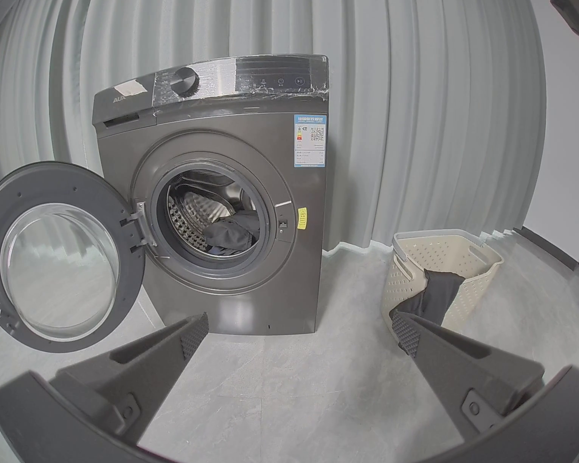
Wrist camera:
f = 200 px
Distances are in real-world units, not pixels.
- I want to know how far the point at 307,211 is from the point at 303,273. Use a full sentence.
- The Euclidean distance from the point at 307,211 to the point at 303,273 measures 18.3 centimeters.
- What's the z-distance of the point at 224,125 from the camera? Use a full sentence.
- The distance from the camera to the point at 224,125 is 35.9 centimeters.
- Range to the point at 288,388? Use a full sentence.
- Looking through the camera, the point at 288,388 is about 51.9 centimeters away.
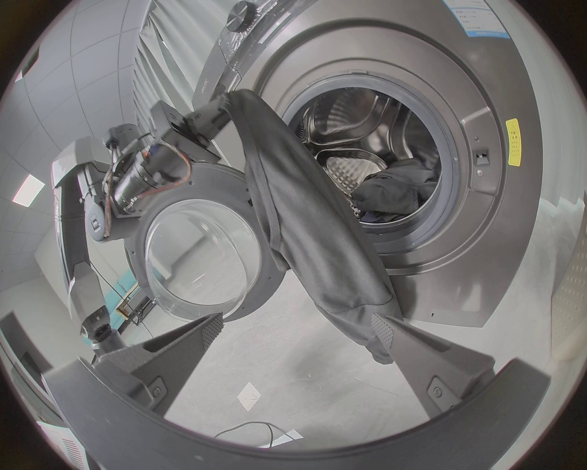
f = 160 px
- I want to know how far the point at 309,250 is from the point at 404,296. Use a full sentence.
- The Euclidean distance from the point at 309,250 to the point at 404,296 measures 32.8 centimeters.
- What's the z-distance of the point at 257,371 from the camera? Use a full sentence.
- The distance from the camera to the point at 257,371 is 49.1 centimeters.
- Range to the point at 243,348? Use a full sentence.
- Looking through the camera, the point at 243,348 is about 61.5 centimeters away.
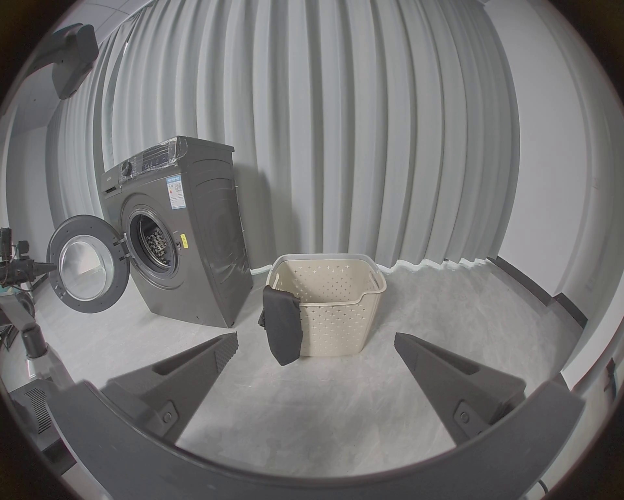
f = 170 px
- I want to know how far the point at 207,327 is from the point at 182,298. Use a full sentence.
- The Euclidean distance from the point at 207,327 to the point at 182,298 measures 20.2 centimeters.
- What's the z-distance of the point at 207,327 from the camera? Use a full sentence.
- The distance from the camera to the point at 207,327 is 73.3 centimeters.
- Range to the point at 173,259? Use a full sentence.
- Looking through the camera, the point at 173,259 is about 57.2 centimeters away.
